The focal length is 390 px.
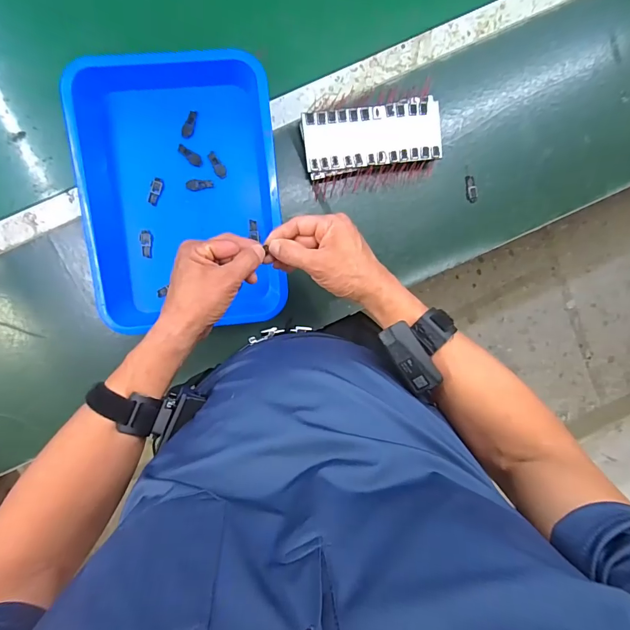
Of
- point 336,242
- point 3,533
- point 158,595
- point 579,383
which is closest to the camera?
point 158,595

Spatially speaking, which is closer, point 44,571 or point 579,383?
point 44,571

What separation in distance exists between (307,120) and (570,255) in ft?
4.208

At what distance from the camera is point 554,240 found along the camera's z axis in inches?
55.88

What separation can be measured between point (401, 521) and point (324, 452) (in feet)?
0.259

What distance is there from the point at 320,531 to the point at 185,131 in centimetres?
55.3

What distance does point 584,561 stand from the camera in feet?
0.733

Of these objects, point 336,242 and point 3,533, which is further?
point 336,242

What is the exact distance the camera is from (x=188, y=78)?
1.763 feet

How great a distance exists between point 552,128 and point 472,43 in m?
0.182

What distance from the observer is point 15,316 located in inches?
22.79

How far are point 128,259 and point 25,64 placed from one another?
14.05 inches

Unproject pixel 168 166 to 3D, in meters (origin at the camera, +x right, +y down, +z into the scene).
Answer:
(-0.212, -0.216, 0.568)

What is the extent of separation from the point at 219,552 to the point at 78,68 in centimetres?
58.8

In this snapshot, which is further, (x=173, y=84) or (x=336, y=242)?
(x=173, y=84)

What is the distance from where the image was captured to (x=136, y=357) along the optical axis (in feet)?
1.175

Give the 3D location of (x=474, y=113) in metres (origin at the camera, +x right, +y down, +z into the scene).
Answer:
(0.244, -0.307, 0.597)

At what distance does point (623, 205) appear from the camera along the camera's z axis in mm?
1398

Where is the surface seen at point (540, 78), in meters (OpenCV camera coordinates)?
(0.346, -0.364, 0.601)

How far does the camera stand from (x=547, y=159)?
62.3 cm

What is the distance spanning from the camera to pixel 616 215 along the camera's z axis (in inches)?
55.34

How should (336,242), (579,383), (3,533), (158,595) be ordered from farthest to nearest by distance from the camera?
(579,383) > (336,242) > (3,533) > (158,595)

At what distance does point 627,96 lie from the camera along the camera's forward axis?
0.610 meters
